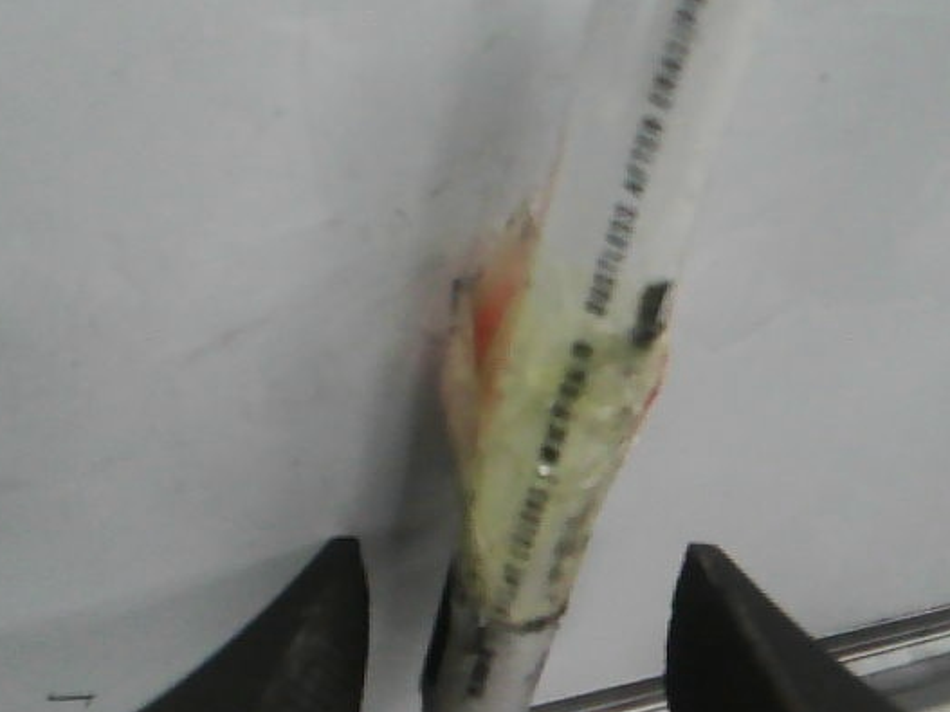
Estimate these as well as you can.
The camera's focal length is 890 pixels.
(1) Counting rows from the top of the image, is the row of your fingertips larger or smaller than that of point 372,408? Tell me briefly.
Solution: The row number is larger for the fingertips.
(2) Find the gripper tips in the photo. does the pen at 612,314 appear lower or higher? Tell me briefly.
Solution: The pen at 612,314 is higher in the photo.
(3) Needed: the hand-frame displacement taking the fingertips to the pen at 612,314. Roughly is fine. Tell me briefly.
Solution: 8 mm to the right, 46 mm up and 21 mm back, gripper frame.
